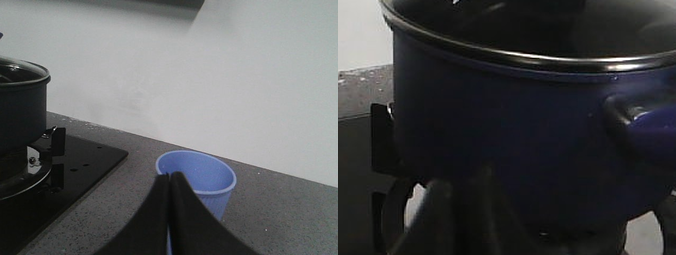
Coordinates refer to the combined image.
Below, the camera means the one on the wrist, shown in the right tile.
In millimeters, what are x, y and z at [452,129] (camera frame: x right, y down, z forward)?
(-24, 1, 260)

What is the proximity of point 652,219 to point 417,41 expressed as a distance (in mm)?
196

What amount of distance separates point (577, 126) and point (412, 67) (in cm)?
7.7

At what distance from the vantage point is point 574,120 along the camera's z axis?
244 millimetres

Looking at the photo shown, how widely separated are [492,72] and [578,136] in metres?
0.04

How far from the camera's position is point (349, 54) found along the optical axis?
55.0 cm

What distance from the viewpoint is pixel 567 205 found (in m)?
0.27

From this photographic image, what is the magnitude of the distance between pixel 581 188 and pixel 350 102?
0.29 m

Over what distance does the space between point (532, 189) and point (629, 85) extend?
2.43 inches

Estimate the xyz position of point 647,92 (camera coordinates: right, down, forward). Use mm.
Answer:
(57, -15, 245)

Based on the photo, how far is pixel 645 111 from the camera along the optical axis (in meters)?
0.24

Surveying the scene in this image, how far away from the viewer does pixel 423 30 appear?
0.805 ft

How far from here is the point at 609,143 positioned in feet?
0.83

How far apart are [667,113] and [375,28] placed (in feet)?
1.24

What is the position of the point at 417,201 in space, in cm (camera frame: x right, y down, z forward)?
(-5.7, 4.7, 38.3)

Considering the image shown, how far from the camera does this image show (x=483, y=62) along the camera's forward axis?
0.23m

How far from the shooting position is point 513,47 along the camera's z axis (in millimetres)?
233

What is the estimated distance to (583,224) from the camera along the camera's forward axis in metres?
0.28
